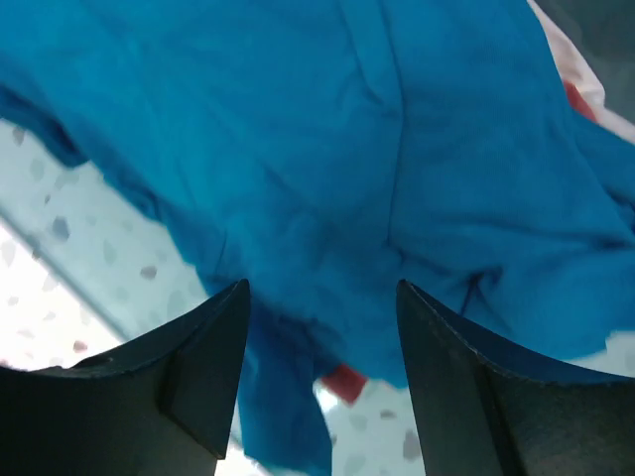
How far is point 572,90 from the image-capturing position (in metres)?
0.174

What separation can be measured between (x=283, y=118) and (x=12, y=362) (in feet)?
0.906

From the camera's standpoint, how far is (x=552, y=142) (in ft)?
0.498

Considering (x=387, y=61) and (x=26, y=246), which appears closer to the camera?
(x=387, y=61)

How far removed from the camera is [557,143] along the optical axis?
0.152 meters

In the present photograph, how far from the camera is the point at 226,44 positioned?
0.154 meters

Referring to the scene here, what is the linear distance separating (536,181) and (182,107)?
5.82 inches

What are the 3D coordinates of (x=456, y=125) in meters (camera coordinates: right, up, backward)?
(0.052, 0.047, -0.152)

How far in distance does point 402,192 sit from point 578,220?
70mm

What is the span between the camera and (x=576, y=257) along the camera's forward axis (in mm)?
158

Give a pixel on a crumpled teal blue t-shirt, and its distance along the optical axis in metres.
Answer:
(377, 169), 0.159 metres

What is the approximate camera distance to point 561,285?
16.0cm

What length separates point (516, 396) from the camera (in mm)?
57

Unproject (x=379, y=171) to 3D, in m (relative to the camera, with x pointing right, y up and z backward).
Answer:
(0.022, 0.030, -0.159)

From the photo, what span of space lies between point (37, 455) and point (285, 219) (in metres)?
0.133

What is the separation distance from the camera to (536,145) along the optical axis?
0.151 meters

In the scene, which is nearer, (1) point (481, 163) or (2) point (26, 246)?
(1) point (481, 163)

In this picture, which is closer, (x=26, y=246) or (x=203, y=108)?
(x=203, y=108)
